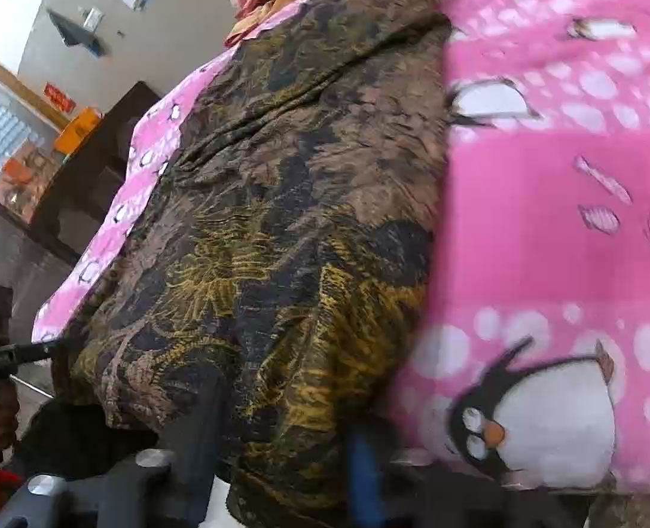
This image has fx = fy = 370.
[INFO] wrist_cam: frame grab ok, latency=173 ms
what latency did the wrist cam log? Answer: The logged latency was 173 ms.
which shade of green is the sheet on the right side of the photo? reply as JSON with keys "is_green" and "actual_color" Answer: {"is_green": false, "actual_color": "pink"}
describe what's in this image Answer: A dark cloth with a gold and brown floral pattern lies over a pink penguin-print sheet, with black gripper parts at the bottom and left and dark furniture in the background.
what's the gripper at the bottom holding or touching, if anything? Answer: dark patterned cloth, by the look of it
I want the one farther from the camera, the point at x=571, y=156 or the dark cabinet at pixel x=91, y=169. Answer: The dark cabinet at pixel x=91, y=169
